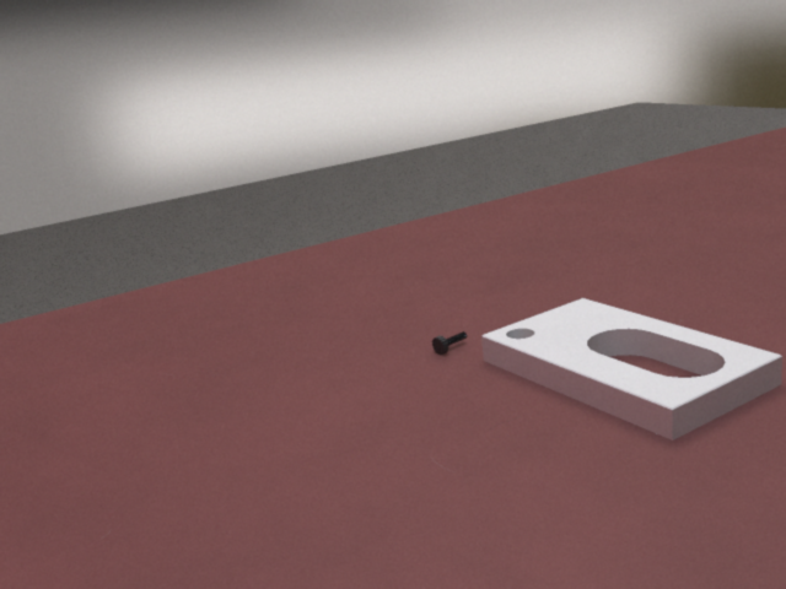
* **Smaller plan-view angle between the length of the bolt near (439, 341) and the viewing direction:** 53°
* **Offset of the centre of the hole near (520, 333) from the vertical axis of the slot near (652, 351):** 2.6in
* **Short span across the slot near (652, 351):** 1.4in
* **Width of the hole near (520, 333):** 0.6in
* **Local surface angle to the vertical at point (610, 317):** 90°
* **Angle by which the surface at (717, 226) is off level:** 0°
